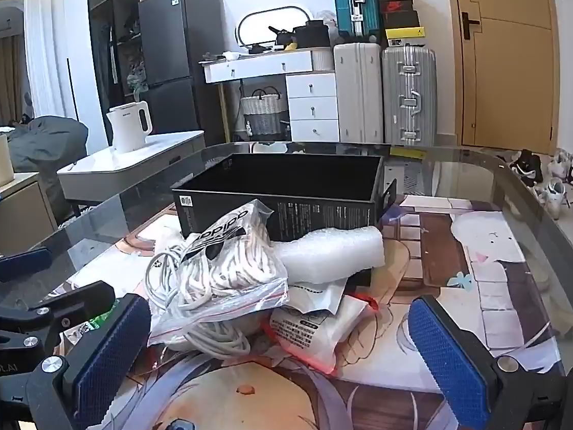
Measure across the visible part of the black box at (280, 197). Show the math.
Actual size ≈ 19.6 cm
Endpoints: (174, 197), (395, 197)
Size in pixels = 395 − 174 = 221 px
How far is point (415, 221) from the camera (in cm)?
32.9
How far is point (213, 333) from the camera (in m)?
0.156
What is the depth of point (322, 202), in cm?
22.2
